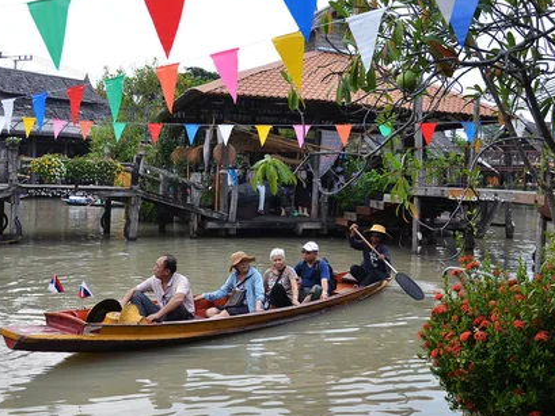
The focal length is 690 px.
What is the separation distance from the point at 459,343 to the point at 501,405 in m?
0.47

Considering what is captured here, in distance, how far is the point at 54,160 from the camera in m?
17.2

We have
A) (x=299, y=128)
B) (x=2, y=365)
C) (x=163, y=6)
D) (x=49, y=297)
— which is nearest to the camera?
(x=163, y=6)

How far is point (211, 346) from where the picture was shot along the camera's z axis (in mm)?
7757

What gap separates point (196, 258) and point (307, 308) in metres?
6.58

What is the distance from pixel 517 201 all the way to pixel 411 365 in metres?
5.43

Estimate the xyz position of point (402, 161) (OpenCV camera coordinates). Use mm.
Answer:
(915, -341, 5106)

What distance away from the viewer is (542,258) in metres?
9.01

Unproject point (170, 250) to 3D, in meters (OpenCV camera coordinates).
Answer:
(-2.58, 1.01, 16.44)

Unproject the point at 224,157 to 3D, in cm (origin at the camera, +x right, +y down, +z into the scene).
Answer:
(-139, -132, 1795)

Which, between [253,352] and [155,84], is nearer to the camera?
[253,352]

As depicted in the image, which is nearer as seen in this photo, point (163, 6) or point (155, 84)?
point (163, 6)

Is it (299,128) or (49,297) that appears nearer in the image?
(49,297)

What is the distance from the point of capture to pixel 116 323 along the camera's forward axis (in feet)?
23.7

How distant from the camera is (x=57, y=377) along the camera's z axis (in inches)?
258

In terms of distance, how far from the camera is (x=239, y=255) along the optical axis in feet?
27.5

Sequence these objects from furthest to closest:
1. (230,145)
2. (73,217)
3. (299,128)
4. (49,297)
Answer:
(73,217), (230,145), (299,128), (49,297)

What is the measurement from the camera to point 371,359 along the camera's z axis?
768cm

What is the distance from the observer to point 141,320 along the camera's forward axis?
7.46 metres

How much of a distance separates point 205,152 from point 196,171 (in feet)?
7.12

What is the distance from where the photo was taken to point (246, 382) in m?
6.67

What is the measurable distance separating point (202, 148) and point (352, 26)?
1454cm

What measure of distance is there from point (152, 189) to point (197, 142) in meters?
2.32
